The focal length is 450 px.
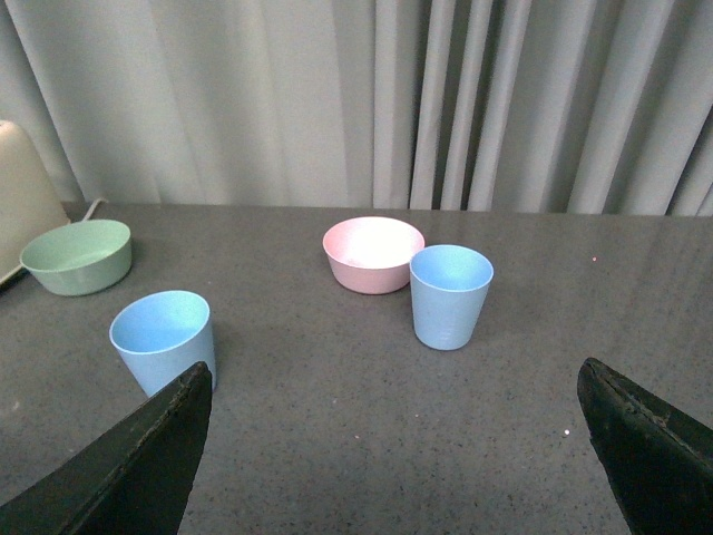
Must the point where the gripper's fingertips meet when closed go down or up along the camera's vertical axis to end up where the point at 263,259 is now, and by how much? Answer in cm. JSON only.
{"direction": "up", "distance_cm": 4.0}

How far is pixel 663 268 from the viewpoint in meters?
0.550

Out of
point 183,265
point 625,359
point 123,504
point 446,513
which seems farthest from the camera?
point 183,265

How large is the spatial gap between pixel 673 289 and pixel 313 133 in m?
0.501

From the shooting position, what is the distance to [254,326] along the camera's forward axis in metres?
0.463

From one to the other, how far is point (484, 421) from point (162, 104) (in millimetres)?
599

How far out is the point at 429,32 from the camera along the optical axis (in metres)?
0.537

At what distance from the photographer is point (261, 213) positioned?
2.254ft

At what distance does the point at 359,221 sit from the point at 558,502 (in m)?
0.375

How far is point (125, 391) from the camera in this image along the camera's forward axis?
39.1 centimetres

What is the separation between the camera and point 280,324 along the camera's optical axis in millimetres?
464

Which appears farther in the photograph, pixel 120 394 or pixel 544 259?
pixel 544 259

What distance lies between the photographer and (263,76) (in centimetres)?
60.9

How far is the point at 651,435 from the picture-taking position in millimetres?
77

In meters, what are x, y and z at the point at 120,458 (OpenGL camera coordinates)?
(-0.037, -0.029, -0.069)

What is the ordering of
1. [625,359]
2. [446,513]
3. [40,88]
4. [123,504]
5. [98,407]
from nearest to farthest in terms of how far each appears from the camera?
[123,504]
[446,513]
[98,407]
[625,359]
[40,88]

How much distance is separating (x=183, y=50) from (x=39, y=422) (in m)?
0.483

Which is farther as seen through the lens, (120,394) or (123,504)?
(120,394)

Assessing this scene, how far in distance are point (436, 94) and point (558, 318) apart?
1.050ft

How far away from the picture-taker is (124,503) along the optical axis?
6.8 centimetres

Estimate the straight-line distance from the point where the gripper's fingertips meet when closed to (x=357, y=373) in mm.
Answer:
313

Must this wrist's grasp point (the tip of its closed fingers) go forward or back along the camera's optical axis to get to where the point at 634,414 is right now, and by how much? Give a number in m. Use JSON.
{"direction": "back", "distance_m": 0.020}

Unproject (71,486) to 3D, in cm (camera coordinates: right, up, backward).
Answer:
(-4.1, -3.1, -6.3)

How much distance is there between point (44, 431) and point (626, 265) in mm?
642

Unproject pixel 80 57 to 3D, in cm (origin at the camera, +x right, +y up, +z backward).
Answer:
(-38.6, 30.1, -61.4)

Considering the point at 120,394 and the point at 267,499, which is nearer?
the point at 267,499

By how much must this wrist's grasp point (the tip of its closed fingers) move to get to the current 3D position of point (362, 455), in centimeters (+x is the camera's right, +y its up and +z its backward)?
(-0.3, -11.6, -23.6)
